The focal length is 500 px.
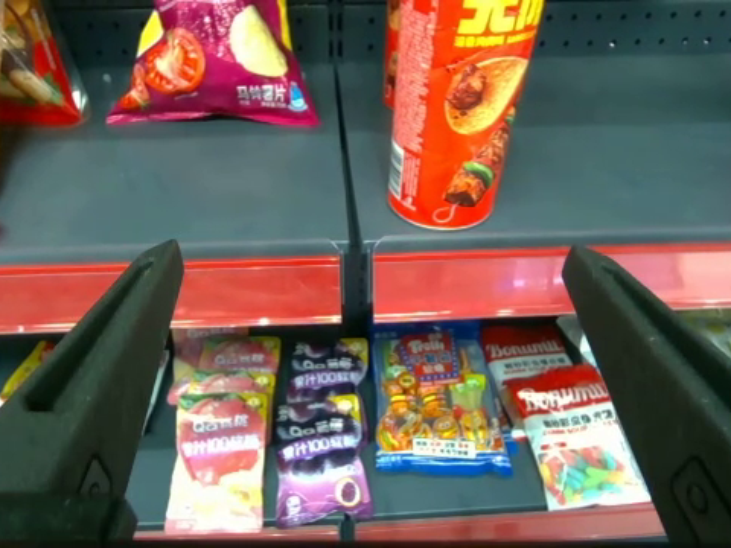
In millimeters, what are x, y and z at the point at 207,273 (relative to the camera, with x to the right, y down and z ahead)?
(-86, 0, 270)

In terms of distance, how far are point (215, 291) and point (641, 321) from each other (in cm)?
22.1

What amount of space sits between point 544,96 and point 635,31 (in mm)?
150

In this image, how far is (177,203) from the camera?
1.012 ft

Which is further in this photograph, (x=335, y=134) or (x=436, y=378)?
(x=436, y=378)

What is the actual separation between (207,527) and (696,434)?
0.578 meters

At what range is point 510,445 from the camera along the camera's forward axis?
0.625 metres

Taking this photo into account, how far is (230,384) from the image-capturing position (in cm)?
64.2

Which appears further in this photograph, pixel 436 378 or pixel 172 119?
pixel 436 378

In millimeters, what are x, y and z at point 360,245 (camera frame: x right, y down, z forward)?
(-3, -16, 290)

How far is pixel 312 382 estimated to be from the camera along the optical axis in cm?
66.7

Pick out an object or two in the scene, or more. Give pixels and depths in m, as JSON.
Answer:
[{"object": "red lip", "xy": [233, 289], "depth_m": 0.274}, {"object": "red can", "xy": [463, 105], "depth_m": 0.245}]

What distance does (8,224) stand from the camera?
28.8 centimetres

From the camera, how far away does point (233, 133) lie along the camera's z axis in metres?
0.380

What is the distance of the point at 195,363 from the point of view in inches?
26.49

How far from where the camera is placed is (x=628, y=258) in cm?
29.5

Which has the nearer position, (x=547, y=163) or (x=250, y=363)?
(x=547, y=163)

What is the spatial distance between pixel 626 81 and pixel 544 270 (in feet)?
0.967
